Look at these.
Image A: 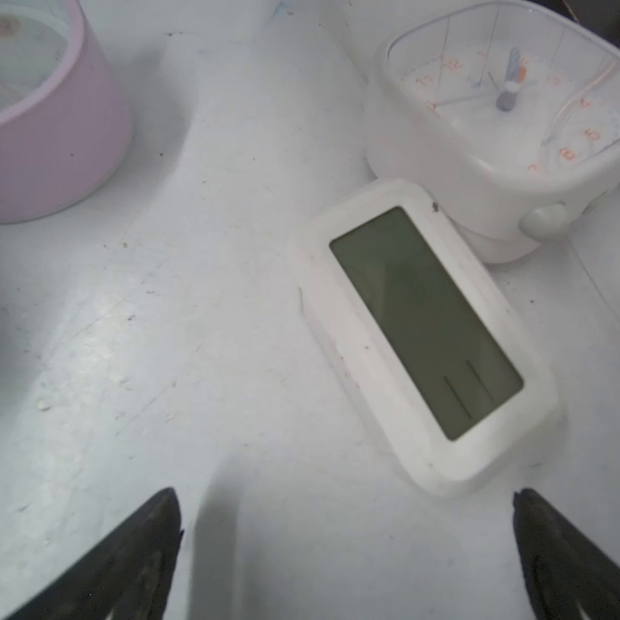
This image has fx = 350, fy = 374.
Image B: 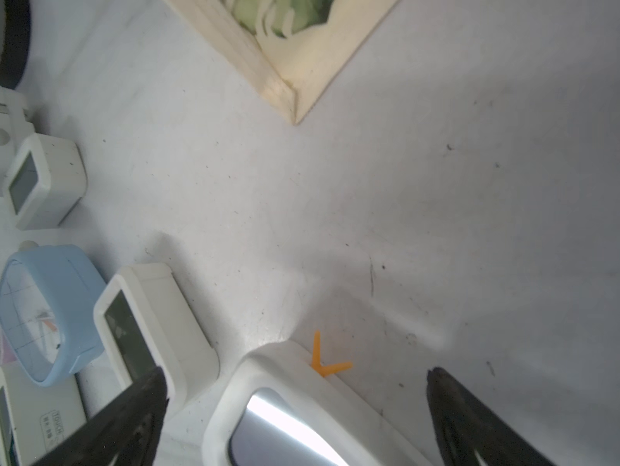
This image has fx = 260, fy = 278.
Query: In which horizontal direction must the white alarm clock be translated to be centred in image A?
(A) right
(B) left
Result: (B) left
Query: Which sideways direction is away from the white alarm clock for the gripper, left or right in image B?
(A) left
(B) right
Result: (B) right
